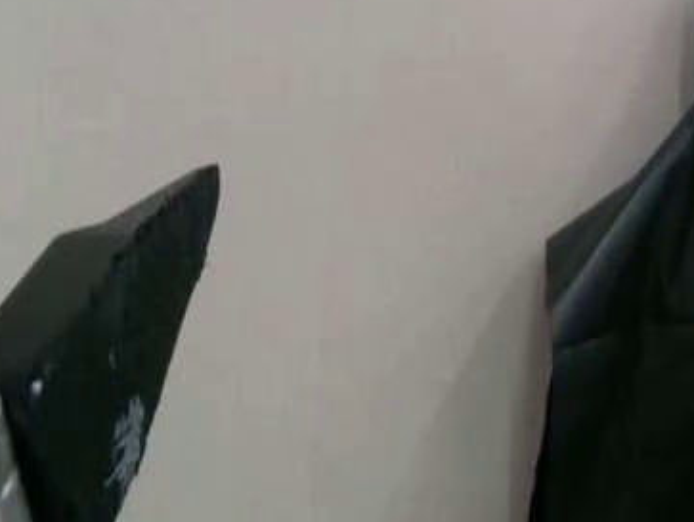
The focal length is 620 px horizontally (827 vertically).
<question>What's the z-distance of the spot at (314, 308) from the camera?</question>
<answer>about 15.5 inches</answer>
<question>What's the depth to the spot at (494, 121)?</question>
<answer>about 15.0 inches</answer>
<question>Find the depth of the spot at (119, 75).</question>
<answer>about 14.7 inches</answer>
<question>Estimate the camera's range to the spot at (144, 25).</question>
<answer>about 14.6 inches</answer>
